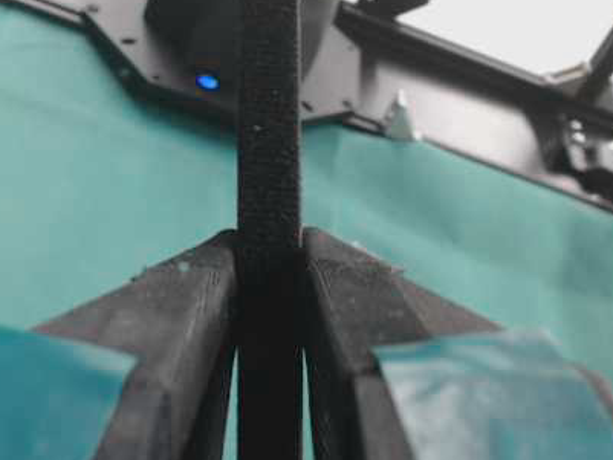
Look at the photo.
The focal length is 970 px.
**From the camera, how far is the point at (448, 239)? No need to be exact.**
In this image, the depth of the point at (448, 239) is roughly 641mm.

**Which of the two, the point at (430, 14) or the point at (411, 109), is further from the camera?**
Of the point at (430, 14) and the point at (411, 109), the camera is farther from the point at (430, 14).

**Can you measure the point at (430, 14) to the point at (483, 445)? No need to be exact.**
Straight-line distance, the point at (430, 14) to the point at (483, 445): 841mm.

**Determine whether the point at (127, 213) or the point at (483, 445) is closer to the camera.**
Of the point at (127, 213) and the point at (483, 445), the shallower in depth is the point at (483, 445).

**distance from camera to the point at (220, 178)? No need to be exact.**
The estimated depth of the point at (220, 178) from the camera is 596mm.

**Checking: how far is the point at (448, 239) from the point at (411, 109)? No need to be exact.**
The distance of the point at (448, 239) from the point at (411, 109) is about 150mm.

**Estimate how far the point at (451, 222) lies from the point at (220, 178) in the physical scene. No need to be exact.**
The point at (451, 222) lies at a distance from the point at (220, 178) of about 162mm.

